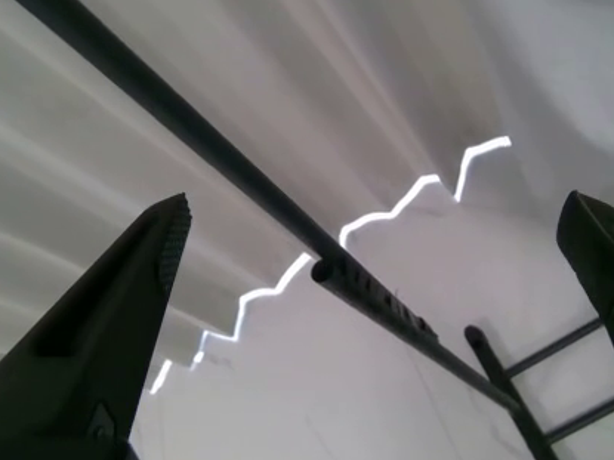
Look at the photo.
**For this image, determine the depth of point (21,195). Measure in mm. A rough figure will do. Format: JSON**
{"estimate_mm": 1005}

**What's the camera depth reading for point (82,127)? Measure in mm. A rough figure will do. Format: JSON**
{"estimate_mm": 940}

**What distance separates point (591,371) from the camera? Measure in mm. A rough figure will do. Format: JSON**
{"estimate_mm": 919}

**depth from camera for point (419,295)
Measure in mm. A rough figure will do. Format: JSON**
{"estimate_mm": 1203}

**What's the depth to point (70,246)? Measure in mm. A rough figure will do. Format: JSON**
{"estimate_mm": 1121}

**Give me the depth of point (22,244). Measure in mm. A rough figure will do. Format: JSON**
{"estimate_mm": 1075}

**What's the range from the camera to point (512,293)? Measure in mm. A rough figure will do. Format: JSON**
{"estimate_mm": 1071}

